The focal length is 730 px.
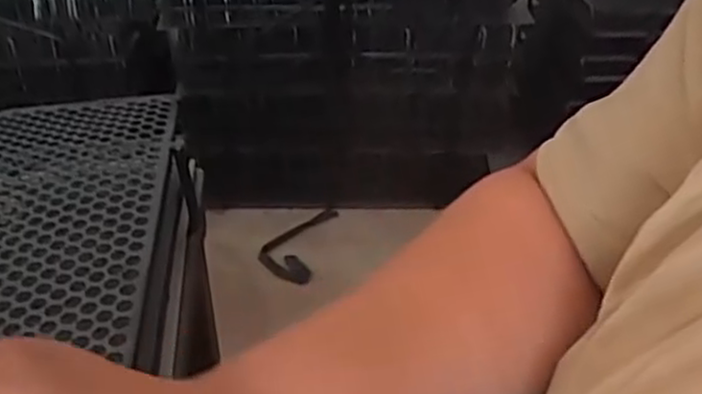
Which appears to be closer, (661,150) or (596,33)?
(661,150)

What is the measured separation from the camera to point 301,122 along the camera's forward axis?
1276 millimetres

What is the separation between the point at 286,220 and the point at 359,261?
0.542 feet

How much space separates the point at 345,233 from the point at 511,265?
3.420 ft

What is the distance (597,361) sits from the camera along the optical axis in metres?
0.235

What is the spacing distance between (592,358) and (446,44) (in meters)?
1.079

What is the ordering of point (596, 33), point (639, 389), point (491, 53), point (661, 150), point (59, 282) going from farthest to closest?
point (491, 53)
point (596, 33)
point (59, 282)
point (661, 150)
point (639, 389)

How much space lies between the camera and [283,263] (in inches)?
49.57

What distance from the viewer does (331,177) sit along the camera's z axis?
1.406 m

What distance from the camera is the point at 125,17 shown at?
1252mm

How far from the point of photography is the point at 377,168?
55.35 inches

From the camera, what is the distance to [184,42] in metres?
1.170

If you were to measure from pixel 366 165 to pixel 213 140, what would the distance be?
0.977 ft

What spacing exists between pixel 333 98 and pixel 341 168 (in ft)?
0.573

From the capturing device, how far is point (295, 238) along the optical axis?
1.299 metres

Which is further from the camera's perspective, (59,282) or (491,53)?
(491,53)

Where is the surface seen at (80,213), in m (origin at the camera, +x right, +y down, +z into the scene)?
(-0.157, 0.009, 0.415)

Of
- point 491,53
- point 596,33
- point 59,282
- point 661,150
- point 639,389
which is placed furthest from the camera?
point 491,53

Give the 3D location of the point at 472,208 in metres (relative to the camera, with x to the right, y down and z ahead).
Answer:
(0.055, 0.005, 0.341)

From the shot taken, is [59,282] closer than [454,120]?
Yes

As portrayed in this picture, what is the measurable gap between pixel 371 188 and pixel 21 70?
2.206 ft

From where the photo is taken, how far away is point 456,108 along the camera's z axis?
1301 millimetres

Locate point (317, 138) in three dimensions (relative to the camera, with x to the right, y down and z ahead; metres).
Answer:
(-0.060, -0.105, 1.312)
